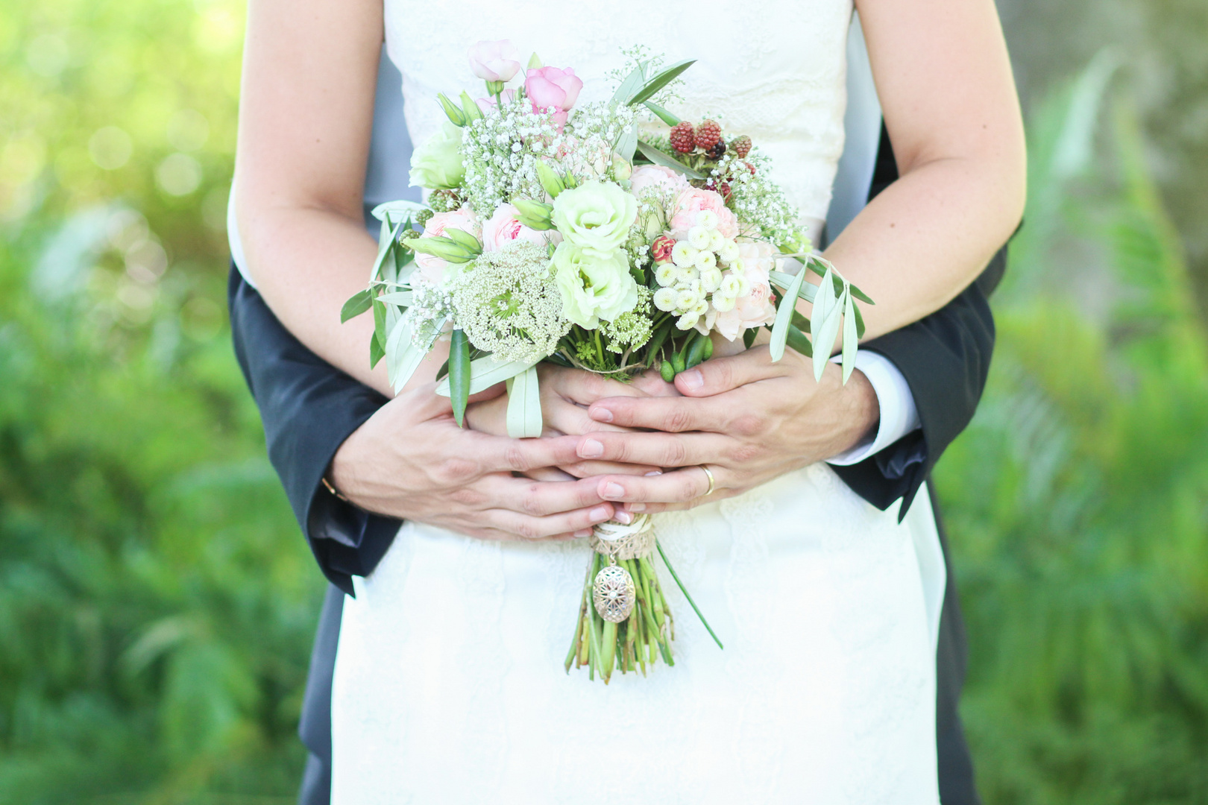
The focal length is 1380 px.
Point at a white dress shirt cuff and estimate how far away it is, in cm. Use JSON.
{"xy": [888, 403], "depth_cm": 92.3}
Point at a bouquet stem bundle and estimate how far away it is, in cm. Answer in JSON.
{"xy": [627, 633], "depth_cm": 89.2}
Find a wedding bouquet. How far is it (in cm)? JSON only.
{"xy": [593, 278], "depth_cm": 75.8}
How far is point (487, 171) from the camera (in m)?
0.796
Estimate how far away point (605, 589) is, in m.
0.869
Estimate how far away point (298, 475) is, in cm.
94.2
